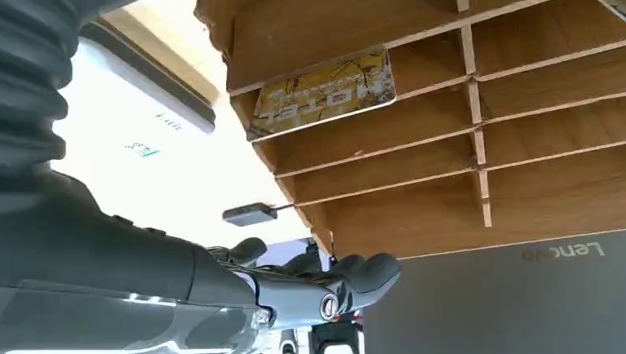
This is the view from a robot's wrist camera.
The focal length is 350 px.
<question>Point to a yellow printed card, then give the depth in centimeters.</question>
<answer>(x=322, y=94), 12.9 cm</answer>
<question>Say how far the spot at (x=601, y=310) is from the spot at (x=584, y=37). Report lengths in centimeters.</question>
<answer>24.3</answer>
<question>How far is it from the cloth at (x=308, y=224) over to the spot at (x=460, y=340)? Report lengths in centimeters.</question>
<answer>not in view</answer>
